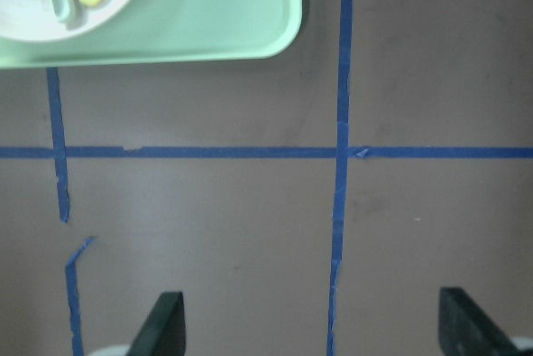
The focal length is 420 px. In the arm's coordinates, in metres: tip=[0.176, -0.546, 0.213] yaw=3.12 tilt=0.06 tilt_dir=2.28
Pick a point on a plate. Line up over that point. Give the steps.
Plate: pixel (20, 12)
Spot straight below the gripper: (284, 179)
Offset right in the image ≈ -0.205 m
Offset up in the image ≈ 0.143 m
Image right, in the arm's axes = (cos(yaw), sin(yaw)) = (cos(3.12), sin(3.12)) = (-1.000, 0.022)
Image up, in the arm's axes = (-sin(yaw), cos(yaw)) = (-0.022, -1.000)
Move = offset right · image right + offset up · image up = -0.205 · (-1.000, 0.022) + 0.143 · (-0.022, -1.000) = (0.202, -0.148) m
New position = tip + move = (0.176, -0.546) + (0.202, -0.148) = (0.378, -0.694) m
Distance to move = √(0.202² + (-0.148)²) = 0.250 m
Lined up already (within 0.02 m)? 0.250 ≥ 0.02, so no
